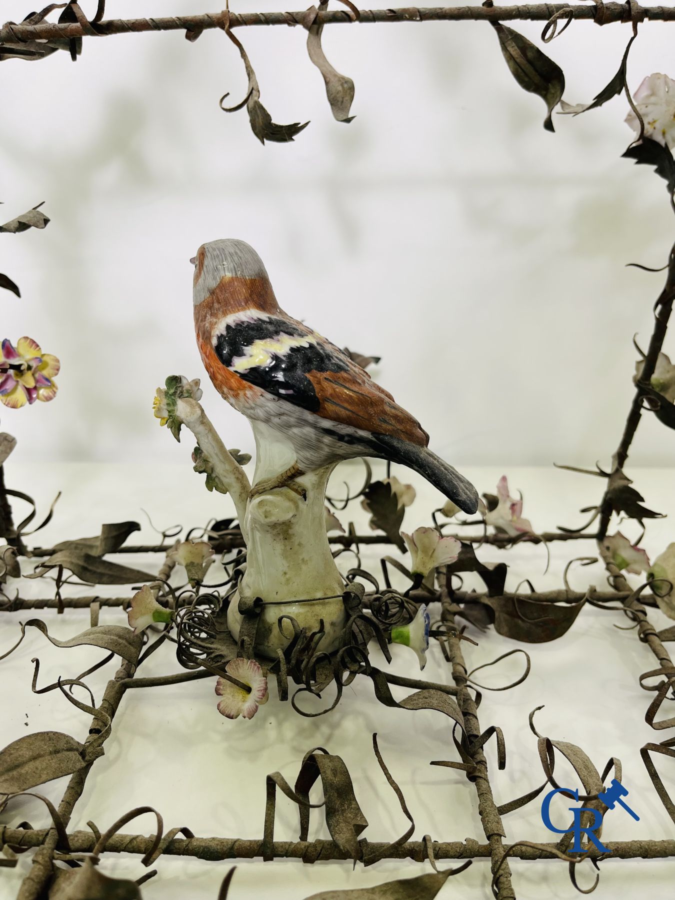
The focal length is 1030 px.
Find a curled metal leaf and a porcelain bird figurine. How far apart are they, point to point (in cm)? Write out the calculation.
Curled metal leaf: pixel (255, 103), depth ~ 36.7 cm
Porcelain bird figurine: pixel (299, 380), depth ~ 33.2 cm
Difference in the image plane ~ 10.3 cm
Depth difference = 36.7 - 33.2 = 3.5 cm
Straight-line distance = sqrt(difference in the image plane**2 + depth difference**2) = sqrt(10.3**2 + 3.5**2) = 10.9 cm
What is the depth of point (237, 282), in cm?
35.0
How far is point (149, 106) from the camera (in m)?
0.50
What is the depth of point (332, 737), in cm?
36.5
